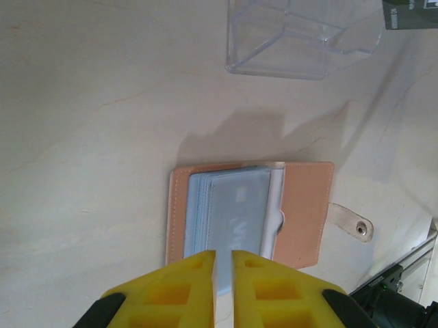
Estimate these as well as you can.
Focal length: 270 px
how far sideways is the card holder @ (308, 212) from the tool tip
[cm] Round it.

8 cm to the right

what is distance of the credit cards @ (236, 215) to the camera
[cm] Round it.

19 cm

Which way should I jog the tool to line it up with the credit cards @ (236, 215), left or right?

right

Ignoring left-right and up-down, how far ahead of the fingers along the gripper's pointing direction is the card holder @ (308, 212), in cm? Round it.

13 cm

